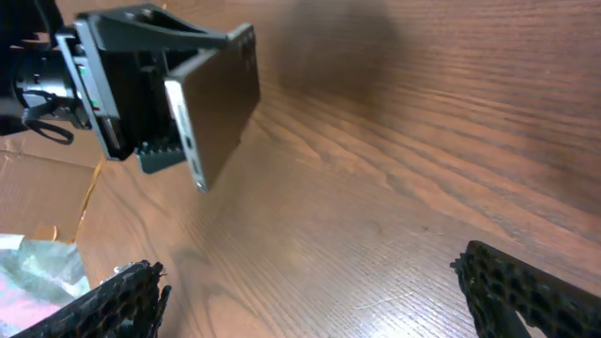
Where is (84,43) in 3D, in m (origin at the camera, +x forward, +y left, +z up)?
(0.190, 0.134, 0.078)

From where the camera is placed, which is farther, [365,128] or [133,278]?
[365,128]

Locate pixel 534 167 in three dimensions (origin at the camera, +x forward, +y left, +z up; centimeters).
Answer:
(20.0, -15.7, 0.0)

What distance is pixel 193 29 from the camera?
0.215 metres

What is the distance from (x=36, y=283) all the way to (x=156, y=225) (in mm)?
571

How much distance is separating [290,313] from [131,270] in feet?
0.810

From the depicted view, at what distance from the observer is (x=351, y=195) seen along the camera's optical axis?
0.287m

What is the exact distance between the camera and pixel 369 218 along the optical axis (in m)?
0.269

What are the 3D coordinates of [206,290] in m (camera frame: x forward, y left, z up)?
(0.394, 0.119, -0.160)

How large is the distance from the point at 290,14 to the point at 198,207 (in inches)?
11.95

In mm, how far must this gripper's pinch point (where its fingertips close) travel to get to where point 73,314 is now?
57

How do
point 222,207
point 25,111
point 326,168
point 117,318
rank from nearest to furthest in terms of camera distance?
point 117,318 → point 25,111 → point 326,168 → point 222,207

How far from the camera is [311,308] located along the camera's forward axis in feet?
0.937

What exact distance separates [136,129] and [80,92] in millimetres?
47

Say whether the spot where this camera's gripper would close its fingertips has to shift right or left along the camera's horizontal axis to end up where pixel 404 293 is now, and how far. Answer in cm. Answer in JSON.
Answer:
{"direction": "right", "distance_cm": 8.3}

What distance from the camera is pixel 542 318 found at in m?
0.063

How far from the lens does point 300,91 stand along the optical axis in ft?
1.204

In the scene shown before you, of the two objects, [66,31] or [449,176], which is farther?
[449,176]

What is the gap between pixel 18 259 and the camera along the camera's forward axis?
763mm

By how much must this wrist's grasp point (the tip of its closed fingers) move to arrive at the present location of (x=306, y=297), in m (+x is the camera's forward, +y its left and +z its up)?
(0.197, -0.009, -0.090)

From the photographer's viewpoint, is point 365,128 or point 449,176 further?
point 365,128

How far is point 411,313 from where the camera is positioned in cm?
22.8

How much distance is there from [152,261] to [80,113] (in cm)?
34.9

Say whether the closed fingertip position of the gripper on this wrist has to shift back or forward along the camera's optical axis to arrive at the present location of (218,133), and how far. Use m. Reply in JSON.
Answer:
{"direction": "forward", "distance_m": 0.116}

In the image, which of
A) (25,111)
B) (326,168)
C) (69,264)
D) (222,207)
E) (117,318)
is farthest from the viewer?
(69,264)

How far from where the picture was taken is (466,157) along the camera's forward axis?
9.01 inches

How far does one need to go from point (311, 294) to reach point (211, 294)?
0.526 feet
